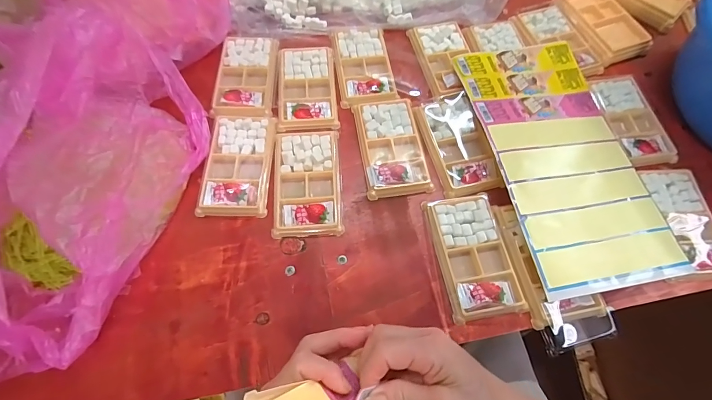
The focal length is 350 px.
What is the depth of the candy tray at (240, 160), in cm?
42.8
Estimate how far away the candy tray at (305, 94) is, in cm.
47.9
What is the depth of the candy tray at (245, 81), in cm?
48.3
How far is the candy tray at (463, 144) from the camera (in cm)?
43.9
